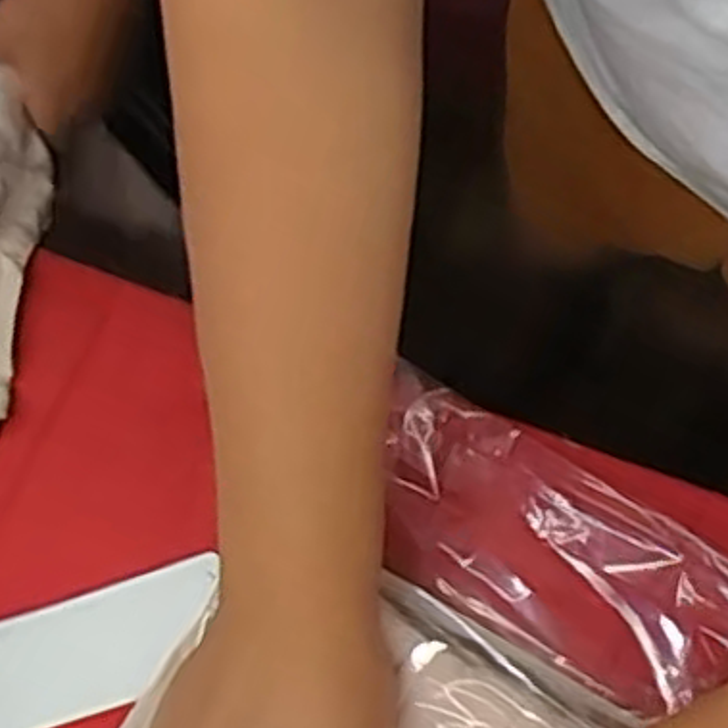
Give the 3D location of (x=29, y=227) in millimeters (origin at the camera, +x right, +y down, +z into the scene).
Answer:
(-159, -61, 573)

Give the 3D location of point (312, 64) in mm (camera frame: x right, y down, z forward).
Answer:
(-14, -90, 362)

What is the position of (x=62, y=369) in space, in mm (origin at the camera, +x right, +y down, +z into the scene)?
(-139, 7, 538)

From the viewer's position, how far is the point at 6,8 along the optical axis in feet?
2.00

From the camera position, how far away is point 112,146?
757 mm

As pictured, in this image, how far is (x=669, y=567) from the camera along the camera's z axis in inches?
17.45

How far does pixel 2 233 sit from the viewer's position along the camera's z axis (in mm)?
567

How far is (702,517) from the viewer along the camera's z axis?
18.28 inches

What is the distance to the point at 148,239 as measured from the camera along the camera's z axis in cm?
78.0

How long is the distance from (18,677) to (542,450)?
0.813 feet

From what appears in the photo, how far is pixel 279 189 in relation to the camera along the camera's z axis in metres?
0.37

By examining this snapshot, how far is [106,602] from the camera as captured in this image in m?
0.48

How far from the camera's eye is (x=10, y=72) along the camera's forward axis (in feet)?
2.02

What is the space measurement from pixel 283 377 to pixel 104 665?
0.17 meters
